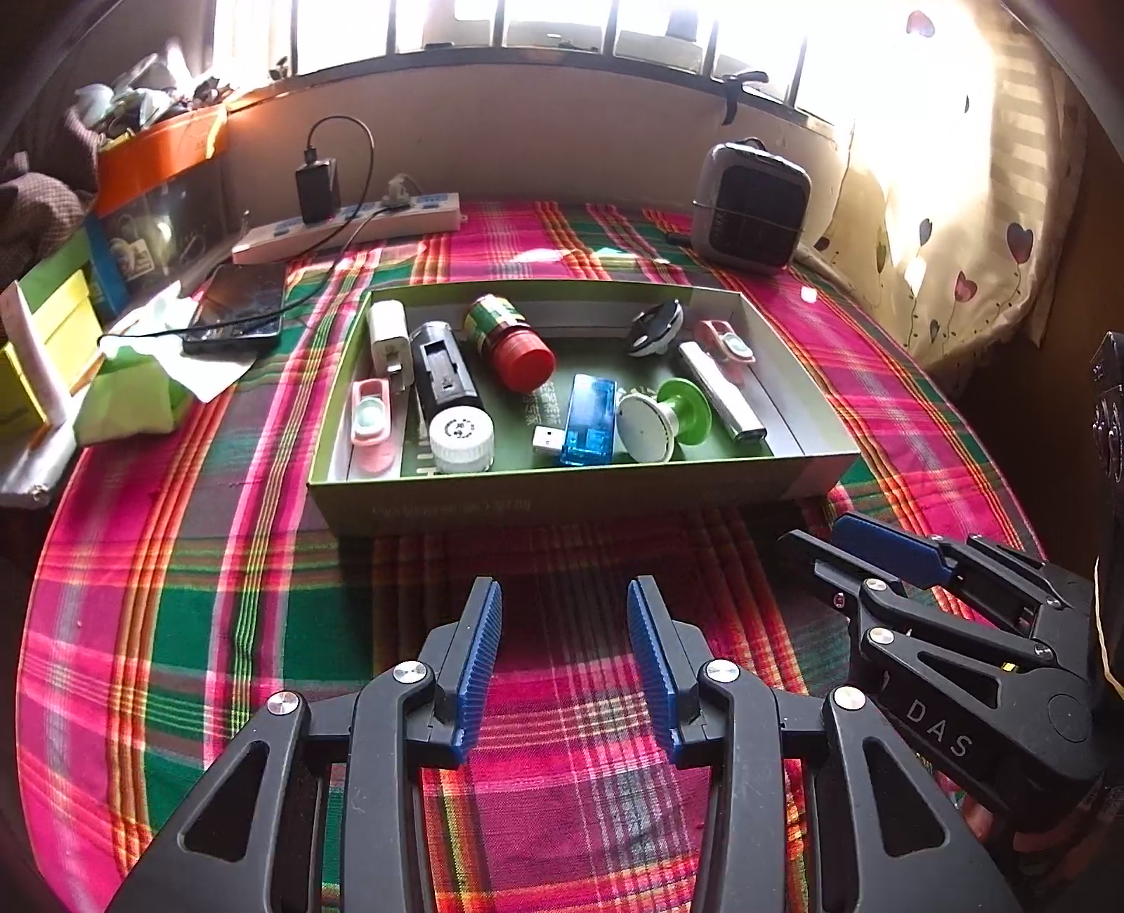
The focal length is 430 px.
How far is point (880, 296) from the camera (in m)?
0.47
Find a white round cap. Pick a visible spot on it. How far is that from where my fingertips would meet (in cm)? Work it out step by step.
Where the fingertips would meet: pixel (560, 590), depth ≈ 13.1 cm
White round cap: pixel (462, 432), depth ≈ 17.5 cm
Ahead = object depth − fingertip depth = 17.5 − 13.1 = 4.4 cm
Right of the fingertips ≈ -4.0 cm
Down from the fingertips ≈ -5.3 cm
Distance = √(ahead² + right² + down²) = √(4.4² + (-4.0)² + (-5.3)²) = 8.0 cm
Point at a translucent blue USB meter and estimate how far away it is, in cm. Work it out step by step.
Location: (591, 420)
Opposite edges: (567, 418), (614, 427)
Span in the image = √((614 − 567)² + (427 − 418)²) = 48 px
Physical span ≈ 2.1 cm
Depth = focal length × physical span ÷ span in the image = 430 × 2.1 ÷ 48 = 18.8 cm
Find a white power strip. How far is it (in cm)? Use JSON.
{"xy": [430, 213], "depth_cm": 35.9}
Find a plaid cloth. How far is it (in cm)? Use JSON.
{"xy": [197, 588], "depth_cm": 13.5}
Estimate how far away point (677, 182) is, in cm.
48.6
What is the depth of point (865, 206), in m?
0.44
